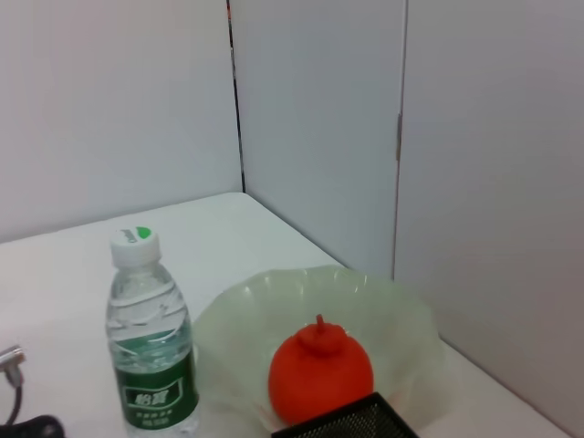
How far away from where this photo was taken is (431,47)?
0.47 metres

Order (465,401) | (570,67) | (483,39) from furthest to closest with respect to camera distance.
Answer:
(465,401) → (483,39) → (570,67)

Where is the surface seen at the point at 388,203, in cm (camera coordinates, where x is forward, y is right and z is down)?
(58.0, 9.5, -1.7)

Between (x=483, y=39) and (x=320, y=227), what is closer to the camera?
(x=483, y=39)

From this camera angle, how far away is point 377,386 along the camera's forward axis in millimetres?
485

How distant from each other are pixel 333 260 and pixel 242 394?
27.0cm

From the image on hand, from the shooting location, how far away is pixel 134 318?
38.7 cm

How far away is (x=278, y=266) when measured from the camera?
0.69 m

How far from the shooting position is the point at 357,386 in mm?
435

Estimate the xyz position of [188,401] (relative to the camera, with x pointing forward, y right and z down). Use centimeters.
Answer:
(42.6, -8.4, 13.9)

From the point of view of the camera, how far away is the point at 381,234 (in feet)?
1.98

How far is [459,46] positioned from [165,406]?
0.36 metres

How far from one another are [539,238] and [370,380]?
0.17 meters

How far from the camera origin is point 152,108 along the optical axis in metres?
0.81

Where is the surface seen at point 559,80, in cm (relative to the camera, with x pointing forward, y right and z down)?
(37.6, 17.6, -9.4)

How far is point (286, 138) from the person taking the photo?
0.75m

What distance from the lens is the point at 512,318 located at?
18.32 inches

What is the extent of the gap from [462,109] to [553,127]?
86 millimetres

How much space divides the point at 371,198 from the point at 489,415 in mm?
247

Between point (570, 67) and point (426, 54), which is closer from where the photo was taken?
point (570, 67)

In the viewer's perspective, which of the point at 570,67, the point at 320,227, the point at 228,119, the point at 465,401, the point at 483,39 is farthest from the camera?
the point at 228,119

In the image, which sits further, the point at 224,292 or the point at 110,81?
the point at 110,81

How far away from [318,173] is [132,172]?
309 mm
